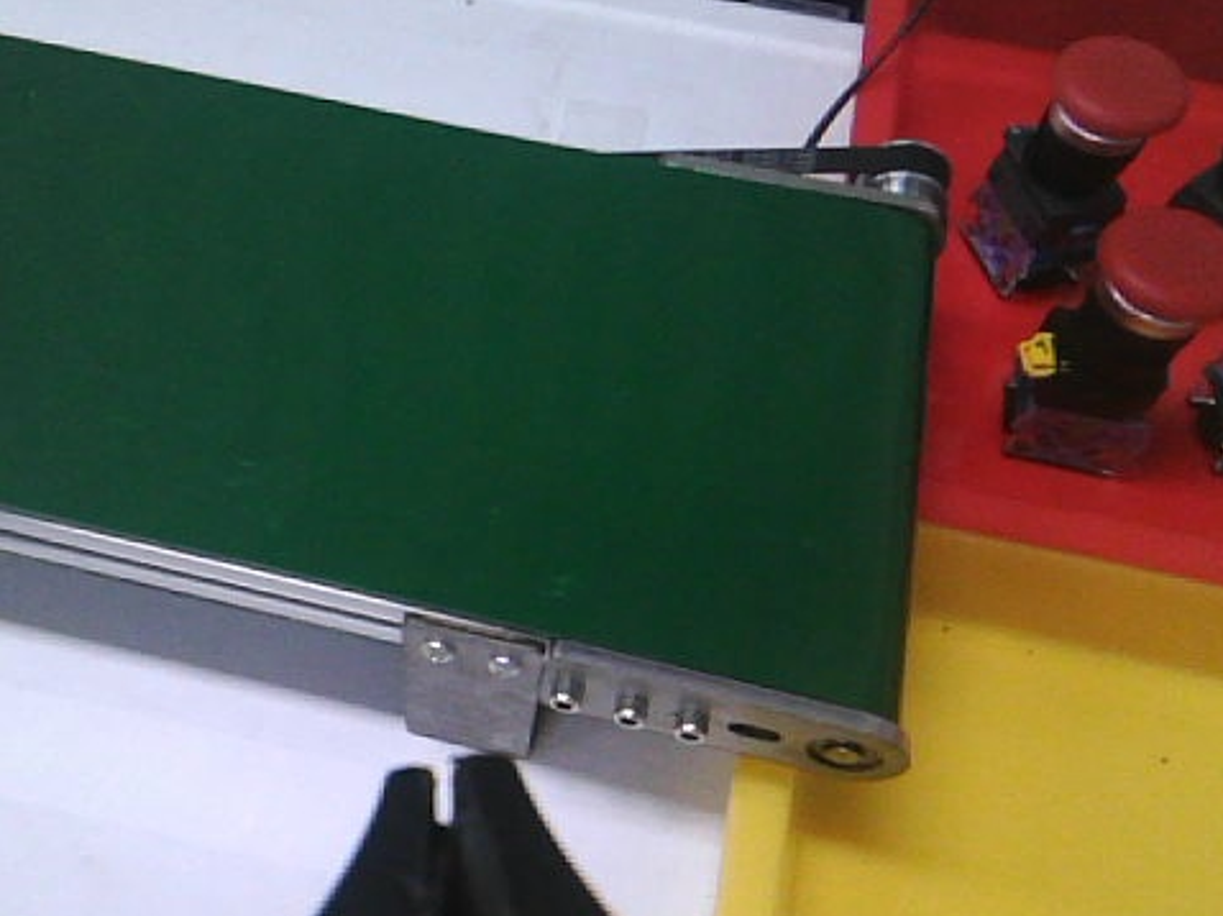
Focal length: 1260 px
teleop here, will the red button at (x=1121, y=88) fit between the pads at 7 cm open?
Yes.
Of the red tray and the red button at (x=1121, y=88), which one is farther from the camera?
red tray
